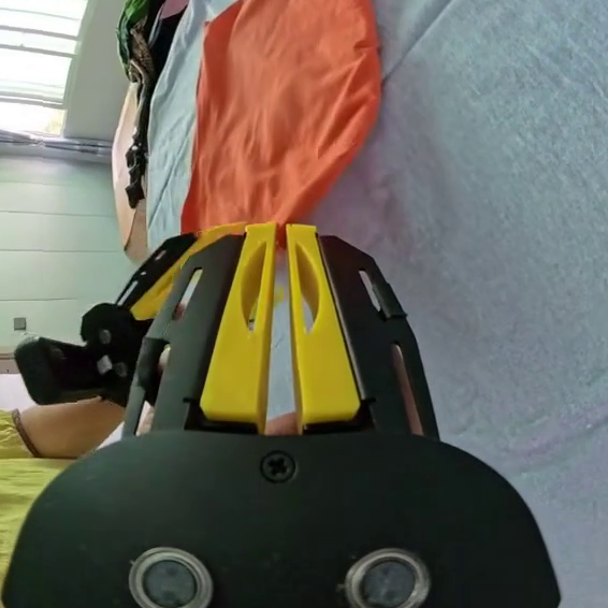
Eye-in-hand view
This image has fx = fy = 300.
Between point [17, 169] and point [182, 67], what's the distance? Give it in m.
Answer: 2.727 metres
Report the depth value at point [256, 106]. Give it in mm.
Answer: 236 millimetres
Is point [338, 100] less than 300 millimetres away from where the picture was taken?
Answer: Yes
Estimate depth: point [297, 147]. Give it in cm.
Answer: 21.0 centimetres
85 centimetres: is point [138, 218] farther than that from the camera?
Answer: Yes
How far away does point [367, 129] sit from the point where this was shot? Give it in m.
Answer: 0.166 metres
